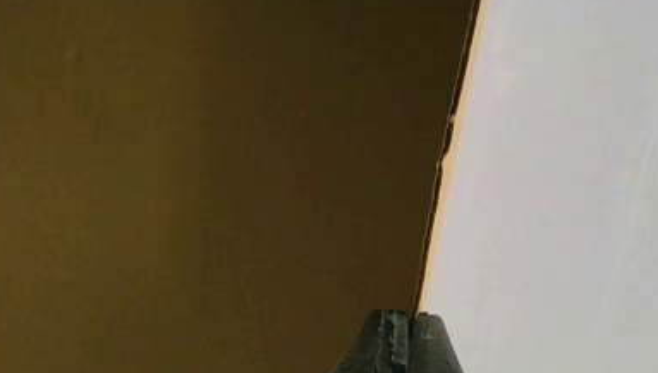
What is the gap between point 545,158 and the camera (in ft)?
1.851

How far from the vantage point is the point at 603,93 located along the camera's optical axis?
1.787ft

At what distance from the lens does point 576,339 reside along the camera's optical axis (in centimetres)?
57.3

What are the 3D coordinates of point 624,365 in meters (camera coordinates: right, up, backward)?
(0.236, -0.143, -0.563)

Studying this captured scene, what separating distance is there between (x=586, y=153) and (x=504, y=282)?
12.2 centimetres

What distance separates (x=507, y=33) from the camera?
1.846 feet

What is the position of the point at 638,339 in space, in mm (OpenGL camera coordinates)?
(244, -121, -557)

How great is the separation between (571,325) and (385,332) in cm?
49.2

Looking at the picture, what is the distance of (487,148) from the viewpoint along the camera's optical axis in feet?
1.897

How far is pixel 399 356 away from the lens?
0.114m

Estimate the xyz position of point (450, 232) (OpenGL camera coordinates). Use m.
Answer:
(0.100, -0.038, -0.596)

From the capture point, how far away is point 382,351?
0.115 m

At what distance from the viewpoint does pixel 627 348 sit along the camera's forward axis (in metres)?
0.561

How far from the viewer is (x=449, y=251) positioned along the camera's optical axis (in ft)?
1.962
